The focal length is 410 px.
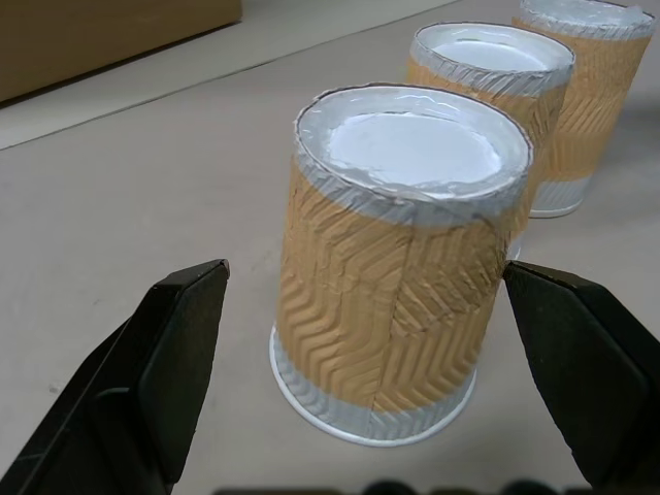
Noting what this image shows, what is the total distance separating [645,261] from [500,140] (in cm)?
14.2

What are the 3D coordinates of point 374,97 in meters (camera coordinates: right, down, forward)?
(0.012, -0.040, 0.109)

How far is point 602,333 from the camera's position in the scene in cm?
6.7

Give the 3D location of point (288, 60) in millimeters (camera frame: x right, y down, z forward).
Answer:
(-35, -162, 349)

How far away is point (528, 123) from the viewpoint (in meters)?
0.139

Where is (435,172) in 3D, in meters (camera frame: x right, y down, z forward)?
(0.022, -0.016, 0.087)

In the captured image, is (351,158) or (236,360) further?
(236,360)

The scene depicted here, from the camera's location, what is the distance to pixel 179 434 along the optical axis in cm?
7.1

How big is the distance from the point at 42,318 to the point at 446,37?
18.4 cm

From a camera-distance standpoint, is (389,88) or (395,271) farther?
(389,88)

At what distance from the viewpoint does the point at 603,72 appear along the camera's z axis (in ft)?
0.544

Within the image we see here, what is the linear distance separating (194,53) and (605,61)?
1.024 feet

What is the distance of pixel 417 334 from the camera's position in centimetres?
9.5

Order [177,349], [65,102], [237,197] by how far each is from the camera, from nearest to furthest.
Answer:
[177,349] → [237,197] → [65,102]

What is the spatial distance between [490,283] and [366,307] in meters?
0.031

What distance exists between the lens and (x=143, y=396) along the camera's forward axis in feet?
0.198

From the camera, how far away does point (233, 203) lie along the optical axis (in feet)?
0.674

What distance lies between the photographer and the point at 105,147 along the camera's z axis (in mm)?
240

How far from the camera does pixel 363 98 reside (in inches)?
4.25

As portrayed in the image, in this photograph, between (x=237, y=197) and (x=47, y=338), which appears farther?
(x=237, y=197)

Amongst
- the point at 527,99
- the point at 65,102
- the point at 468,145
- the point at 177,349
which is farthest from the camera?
the point at 65,102

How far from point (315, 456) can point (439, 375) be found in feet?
0.150

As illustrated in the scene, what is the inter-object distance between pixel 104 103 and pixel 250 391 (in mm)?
244
